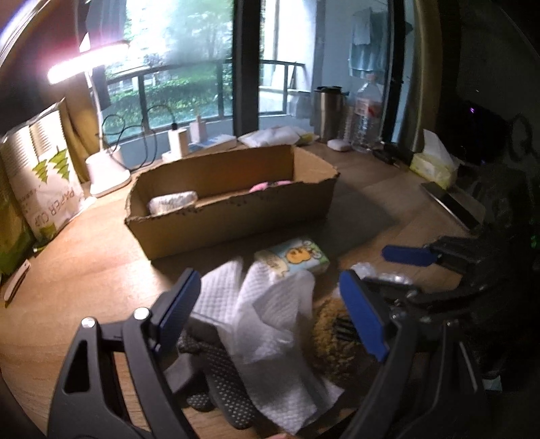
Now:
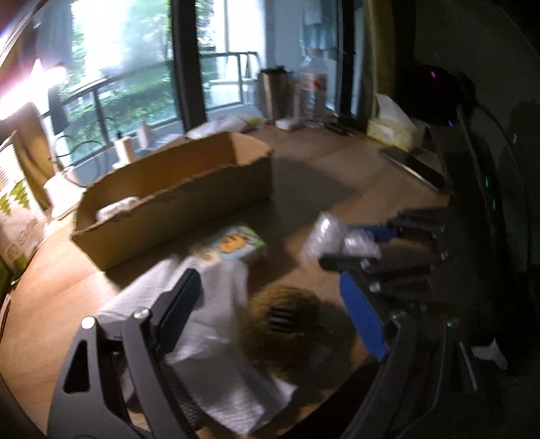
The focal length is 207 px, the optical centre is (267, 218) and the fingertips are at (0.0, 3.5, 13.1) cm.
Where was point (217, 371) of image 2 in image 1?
[279, 373]
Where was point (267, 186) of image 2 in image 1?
[327, 205]
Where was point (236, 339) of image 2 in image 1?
[298, 344]
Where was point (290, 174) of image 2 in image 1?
[344, 196]
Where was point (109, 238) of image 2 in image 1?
[169, 230]
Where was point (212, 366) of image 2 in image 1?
[274, 368]
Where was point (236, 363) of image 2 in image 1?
[297, 366]
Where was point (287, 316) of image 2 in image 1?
[350, 327]
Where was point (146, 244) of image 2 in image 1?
[203, 242]
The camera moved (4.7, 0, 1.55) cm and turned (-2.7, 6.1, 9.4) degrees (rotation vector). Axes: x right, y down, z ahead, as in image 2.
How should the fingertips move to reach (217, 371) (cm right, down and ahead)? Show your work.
Match in image 1: (279, 373)
Lens distortion: too large to triangulate
Depth ≈ 11.1 cm
Right of the camera ≈ -3.5 cm
Down from the camera ≈ 10.6 cm
From the fingertips = (right, down, depth) - fingertips = (-3.5, 10.6, 11.1) - (0.0, 3.5, 13.1) = (-3.5, 7.1, -2.0) cm
Between the fingers? no
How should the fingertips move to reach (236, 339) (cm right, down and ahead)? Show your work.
Match in image 1: (298, 344)
Lens distortion: too large to triangulate
Depth ≈ 12.3 cm
Right of the camera ≈ -2.1 cm
Down from the camera ≈ 8.3 cm
From the fingertips = (right, down, depth) - fingertips = (-2.1, 8.3, 12.3) - (0.0, 3.5, 13.1) = (-2.1, 4.8, -0.8) cm
Between the fingers? no
